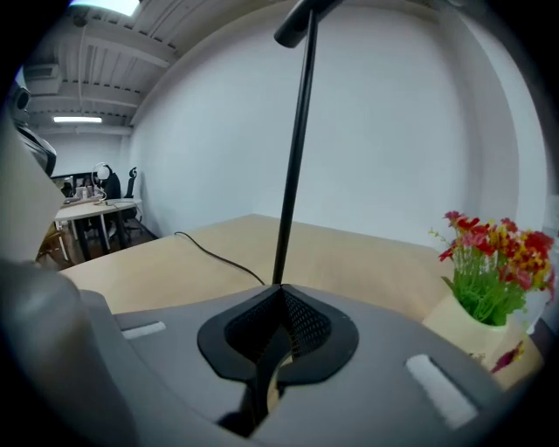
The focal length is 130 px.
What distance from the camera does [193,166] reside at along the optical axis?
0.878 metres

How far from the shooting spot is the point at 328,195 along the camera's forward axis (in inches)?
22.08

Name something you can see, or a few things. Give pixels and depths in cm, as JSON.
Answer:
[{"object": "stem", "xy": [293, 157], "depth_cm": 10.2}]

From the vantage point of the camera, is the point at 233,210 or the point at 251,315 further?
the point at 233,210

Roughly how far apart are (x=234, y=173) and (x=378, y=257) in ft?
2.611

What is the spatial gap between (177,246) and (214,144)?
0.769 m

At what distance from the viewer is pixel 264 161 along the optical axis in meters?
0.650

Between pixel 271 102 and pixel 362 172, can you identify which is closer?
pixel 362 172

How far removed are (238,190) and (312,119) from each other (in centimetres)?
54.4

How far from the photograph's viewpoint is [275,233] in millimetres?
449

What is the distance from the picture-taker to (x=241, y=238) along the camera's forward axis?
38.3cm

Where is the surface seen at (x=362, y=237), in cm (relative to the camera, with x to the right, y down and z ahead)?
(32.5, 6.7, 47.3)

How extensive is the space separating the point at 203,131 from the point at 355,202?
1.098 metres

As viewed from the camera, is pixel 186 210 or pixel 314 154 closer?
pixel 314 154

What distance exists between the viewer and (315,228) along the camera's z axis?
1.802 feet

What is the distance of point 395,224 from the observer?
46.7 centimetres

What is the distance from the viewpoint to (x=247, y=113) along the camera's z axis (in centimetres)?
62.6

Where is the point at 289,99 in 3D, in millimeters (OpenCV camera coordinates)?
(43, -622, 528)
